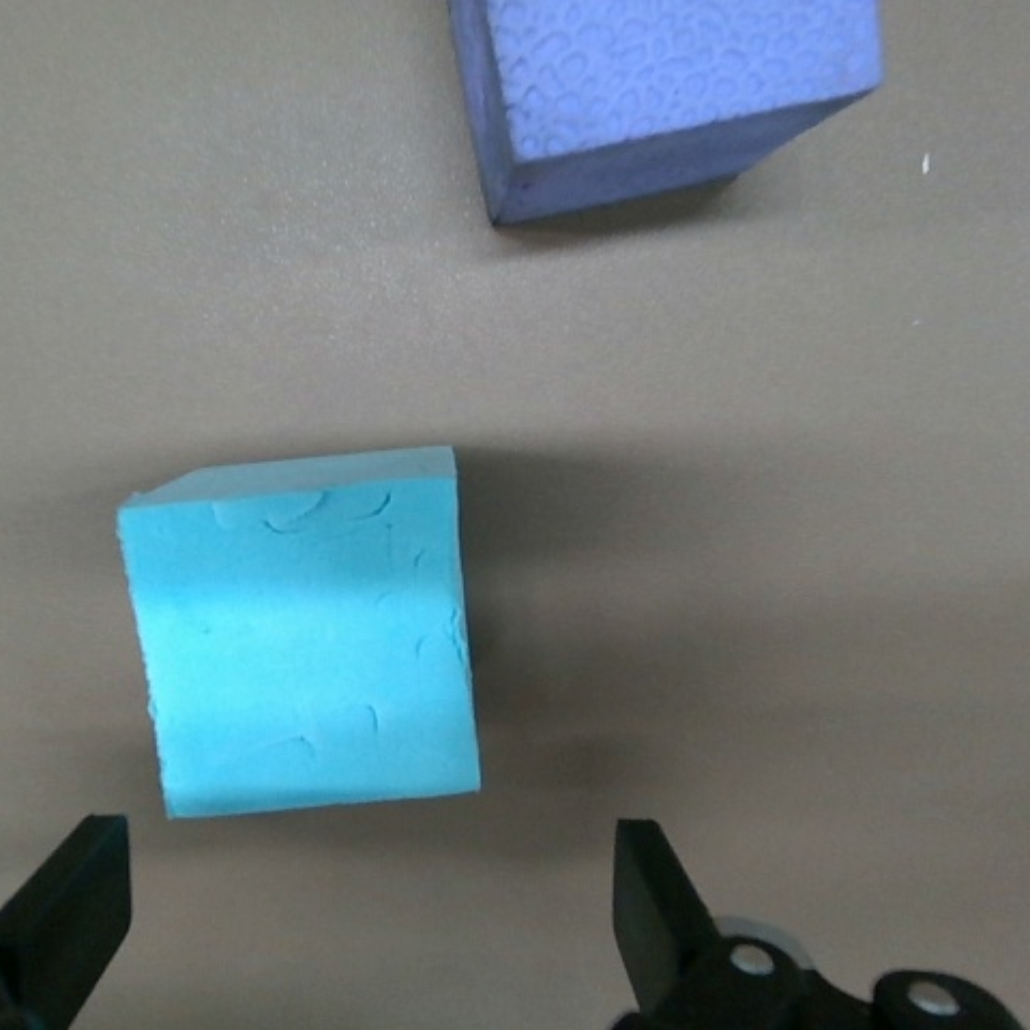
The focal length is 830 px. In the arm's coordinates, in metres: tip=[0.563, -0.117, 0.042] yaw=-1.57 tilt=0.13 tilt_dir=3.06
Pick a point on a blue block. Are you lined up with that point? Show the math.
Blue block: at (299, 584)
Spot straight below the gripper: (390, 713)
Error right in the picture ≈ -0.011 m
Error up in the picture ≈ 0.054 m
Picture right, in the arm's axes = (cos(yaw), sin(yaw)) = (cos(-1.57), sin(-1.57)) = (0.001, -1.000)
Picture up, in the arm's axes = (-sin(yaw), cos(yaw)) = (1.000, 0.001)
Move = error right × picture right + error up × picture up = -0.011 × (0.001, -1.000) + 0.054 × (1.000, 0.001) = (0.054, 0.011) m
Target = tip + move = (0.563, -0.117) + (0.054, 0.011) = (0.617, -0.106) m
Distance to move = √(0.054² + 0.011²) = 0.055 m
Lined up (within 0.02 m)? 0.055 ≥ 0.02, so no
